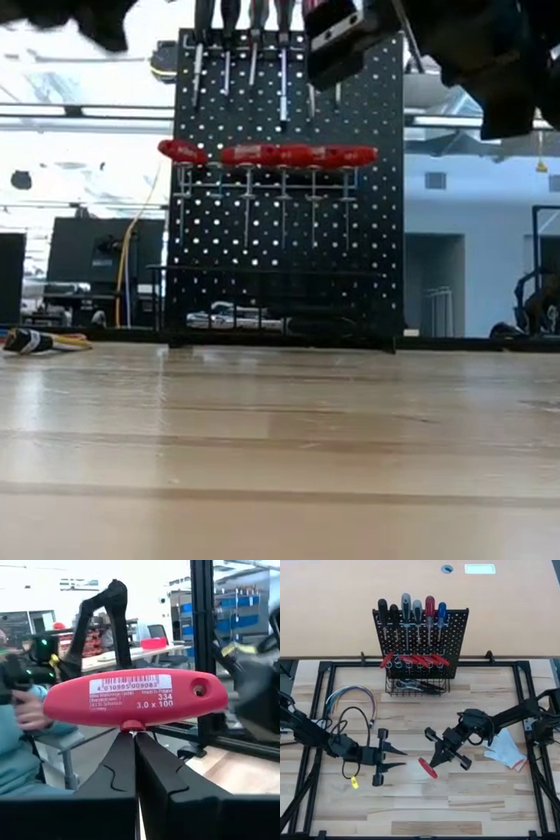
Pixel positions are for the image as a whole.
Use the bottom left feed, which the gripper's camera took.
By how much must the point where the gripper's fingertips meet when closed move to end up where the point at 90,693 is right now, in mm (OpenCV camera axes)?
(-21, -22, 0)

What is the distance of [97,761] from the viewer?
2.276 m

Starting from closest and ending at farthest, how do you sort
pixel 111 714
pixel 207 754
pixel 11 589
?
1. pixel 111 714
2. pixel 207 754
3. pixel 11 589

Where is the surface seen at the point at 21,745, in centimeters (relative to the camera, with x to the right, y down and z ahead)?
(-35.1, 13.5, 70.7)

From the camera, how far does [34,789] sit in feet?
2.286

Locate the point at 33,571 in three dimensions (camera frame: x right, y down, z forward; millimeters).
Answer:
(-1836, -2213, 4118)

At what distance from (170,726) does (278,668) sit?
1.696 feet

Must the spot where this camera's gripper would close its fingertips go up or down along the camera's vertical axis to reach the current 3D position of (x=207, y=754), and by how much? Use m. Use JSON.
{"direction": "down", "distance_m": 0.102}

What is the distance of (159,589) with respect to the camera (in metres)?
4.187

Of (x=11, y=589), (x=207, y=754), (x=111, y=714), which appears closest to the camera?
(x=111, y=714)

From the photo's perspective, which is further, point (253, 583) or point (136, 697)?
point (253, 583)

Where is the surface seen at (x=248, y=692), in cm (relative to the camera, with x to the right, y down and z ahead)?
(7.2, -0.5, 17.6)

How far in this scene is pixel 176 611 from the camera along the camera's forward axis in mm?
4769

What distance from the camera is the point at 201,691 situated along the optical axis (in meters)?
0.116

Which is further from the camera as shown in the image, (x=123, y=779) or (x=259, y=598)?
(x=259, y=598)

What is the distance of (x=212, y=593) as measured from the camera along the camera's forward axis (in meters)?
0.518

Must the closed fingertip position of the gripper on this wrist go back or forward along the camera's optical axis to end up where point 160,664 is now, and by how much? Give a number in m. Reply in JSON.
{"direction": "forward", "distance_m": 4.082}

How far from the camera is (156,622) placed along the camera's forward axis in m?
4.299

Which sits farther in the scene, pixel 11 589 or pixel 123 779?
pixel 11 589

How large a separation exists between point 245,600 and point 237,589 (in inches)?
8.59

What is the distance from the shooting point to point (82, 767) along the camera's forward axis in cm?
217.7

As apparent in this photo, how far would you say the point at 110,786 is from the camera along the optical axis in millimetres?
61

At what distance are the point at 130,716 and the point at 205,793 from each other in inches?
2.14

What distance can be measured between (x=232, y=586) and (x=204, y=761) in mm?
4640

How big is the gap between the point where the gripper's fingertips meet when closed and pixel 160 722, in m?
0.014

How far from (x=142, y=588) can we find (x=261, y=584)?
75.33 inches

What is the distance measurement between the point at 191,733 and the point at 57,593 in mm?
4506
